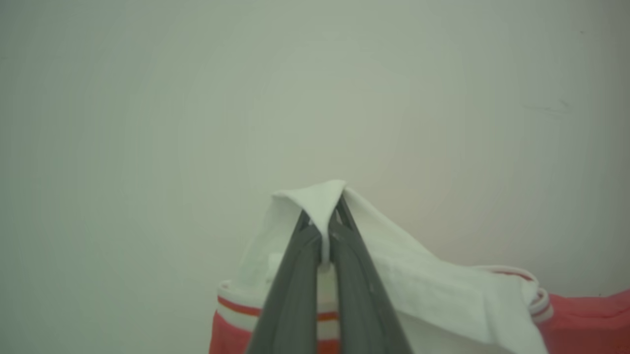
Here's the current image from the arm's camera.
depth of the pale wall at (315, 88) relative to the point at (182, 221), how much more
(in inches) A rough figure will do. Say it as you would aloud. Two inches.
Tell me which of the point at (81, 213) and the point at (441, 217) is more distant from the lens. The point at (441, 217).
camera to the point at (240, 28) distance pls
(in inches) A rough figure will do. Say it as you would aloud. Eleven inches.
